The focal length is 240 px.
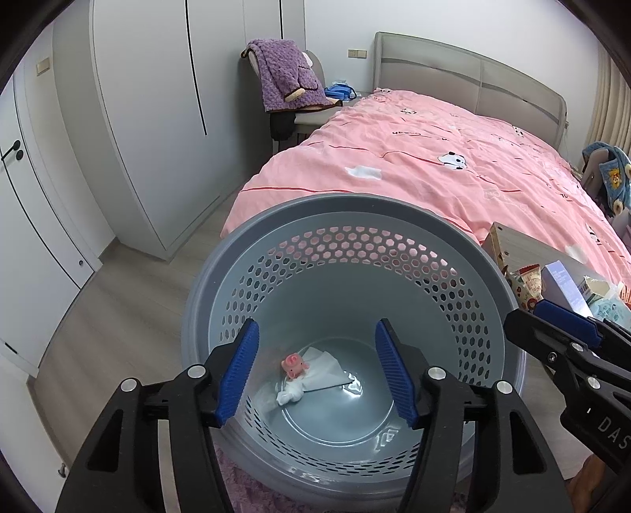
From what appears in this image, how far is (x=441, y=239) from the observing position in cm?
22.1

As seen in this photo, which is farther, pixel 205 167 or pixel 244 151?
pixel 244 151

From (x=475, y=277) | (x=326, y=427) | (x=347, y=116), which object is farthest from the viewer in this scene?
(x=347, y=116)

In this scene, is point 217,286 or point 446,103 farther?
point 446,103

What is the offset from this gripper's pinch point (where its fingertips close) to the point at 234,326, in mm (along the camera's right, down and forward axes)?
(-75, 17, 77)

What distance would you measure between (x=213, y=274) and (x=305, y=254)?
0.387 ft

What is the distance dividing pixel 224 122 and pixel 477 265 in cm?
143.6

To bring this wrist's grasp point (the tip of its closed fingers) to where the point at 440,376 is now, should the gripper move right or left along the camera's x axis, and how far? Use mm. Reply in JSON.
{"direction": "right", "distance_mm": 43}

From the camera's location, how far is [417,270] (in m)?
0.263

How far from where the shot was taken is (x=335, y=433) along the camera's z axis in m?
0.303

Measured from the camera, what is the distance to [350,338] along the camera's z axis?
390mm

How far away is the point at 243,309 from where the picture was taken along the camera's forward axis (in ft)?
0.739

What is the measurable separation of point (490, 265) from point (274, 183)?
45.0 centimetres

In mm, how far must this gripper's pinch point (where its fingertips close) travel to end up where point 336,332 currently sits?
263

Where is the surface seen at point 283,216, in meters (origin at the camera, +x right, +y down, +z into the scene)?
(-0.032, -0.050, 0.224)

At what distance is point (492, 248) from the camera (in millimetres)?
252

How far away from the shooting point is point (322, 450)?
0.278m

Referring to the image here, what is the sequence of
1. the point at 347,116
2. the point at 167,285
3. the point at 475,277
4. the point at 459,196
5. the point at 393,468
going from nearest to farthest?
1. the point at 393,468
2. the point at 475,277
3. the point at 459,196
4. the point at 347,116
5. the point at 167,285

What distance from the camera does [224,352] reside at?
0.291ft

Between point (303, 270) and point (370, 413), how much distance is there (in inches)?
9.57

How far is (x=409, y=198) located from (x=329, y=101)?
1.262 meters

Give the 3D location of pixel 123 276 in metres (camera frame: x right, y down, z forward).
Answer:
(-1.062, 0.039, 1.020)

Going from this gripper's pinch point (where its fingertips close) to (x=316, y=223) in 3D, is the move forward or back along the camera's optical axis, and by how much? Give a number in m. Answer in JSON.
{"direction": "forward", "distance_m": 0.118}

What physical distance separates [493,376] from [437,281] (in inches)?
4.95

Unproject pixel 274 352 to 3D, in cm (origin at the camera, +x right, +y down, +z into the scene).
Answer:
(-5.9, 11.3, 31.7)

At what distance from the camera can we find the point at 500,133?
1.021m

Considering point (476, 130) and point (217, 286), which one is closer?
point (217, 286)
